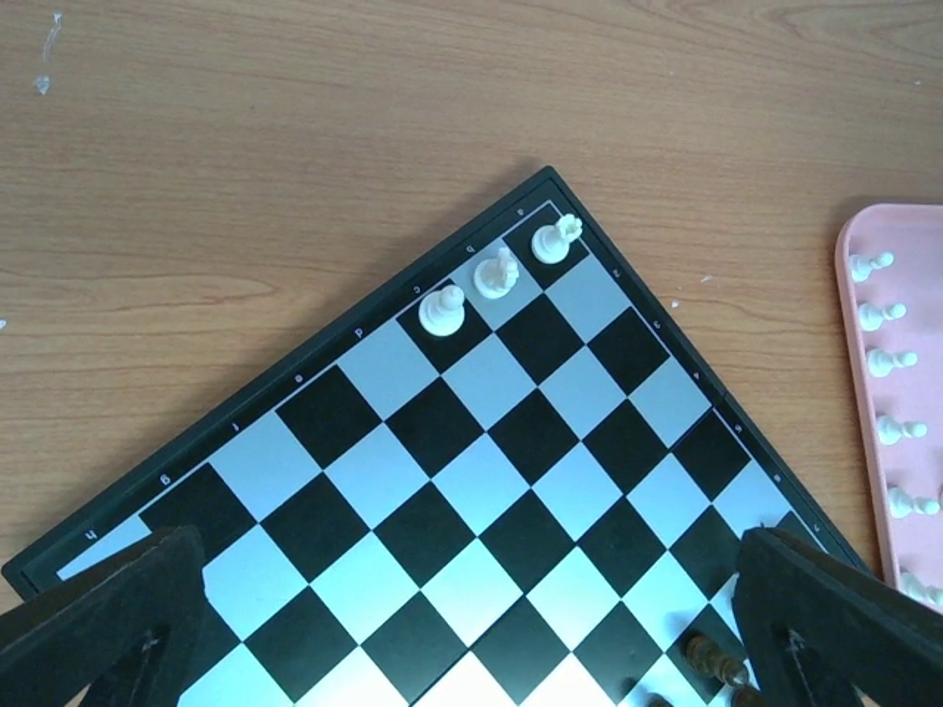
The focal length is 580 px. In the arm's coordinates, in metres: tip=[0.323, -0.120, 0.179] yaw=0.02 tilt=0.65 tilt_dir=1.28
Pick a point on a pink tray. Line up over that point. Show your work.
Pink tray: at (908, 231)
Where the gripper would land: (388, 501)
Gap right in the image ≈ 0.304 m
Gap up in the image ≈ 0.150 m
Image right, in the arm's axes = (cos(yaw), sin(yaw)) = (cos(0.02), sin(0.02)) = (1.000, 0.020)
Image up, in the arm's axes = (-sin(yaw), cos(yaw)) = (-0.020, 1.000)
Move = gap right * image right + gap up * image up = 0.304 * (1.000, 0.020) + 0.150 * (-0.020, 1.000) = (0.301, 0.156) m
New position = tip + move = (0.323, -0.120) + (0.301, 0.156) = (0.624, 0.036) m
Length of the move = sqrt(0.301^2 + 0.156^2) = 0.339 m
Lined up to begin with (within 0.02 m)? 0.339 >= 0.02, so no
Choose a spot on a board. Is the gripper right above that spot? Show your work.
Board: at (495, 514)
Where the gripper would land: (388, 501)
Gap right in the image ≈ 0.046 m
Gap up in the image ≈ -0.007 m
Image right, in the arm's axes = (cos(yaw), sin(yaw)) = (cos(0.02), sin(0.02)) = (1.000, 0.020)
Image up, in the arm's axes = (-sin(yaw), cos(yaw)) = (-0.020, 1.000)
Move = gap right * image right + gap up * image up = 0.046 * (1.000, 0.020) + (-0.007) * (-0.020, 1.000) = (0.046, -0.006) m
New position = tip + move = (0.323, -0.120) + (0.046, -0.006) = (0.369, -0.126) m
Length of the move = sqrt(0.046^2 + (-0.006)^2) = 0.046 m
Lined up (within 0.02 m)? 0.046 >= 0.02, so no
